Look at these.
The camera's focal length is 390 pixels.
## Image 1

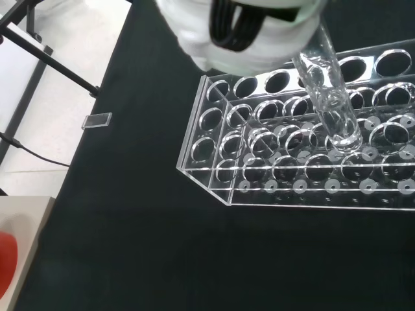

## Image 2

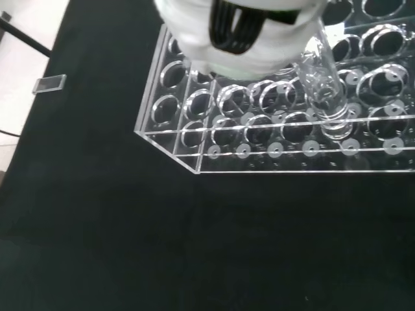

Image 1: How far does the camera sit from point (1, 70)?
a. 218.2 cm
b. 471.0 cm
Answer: a. 218.2 cm
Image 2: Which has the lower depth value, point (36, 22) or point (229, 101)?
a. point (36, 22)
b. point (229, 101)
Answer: b. point (229, 101)
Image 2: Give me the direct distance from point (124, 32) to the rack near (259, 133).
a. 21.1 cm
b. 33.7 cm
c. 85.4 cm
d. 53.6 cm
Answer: a. 21.1 cm
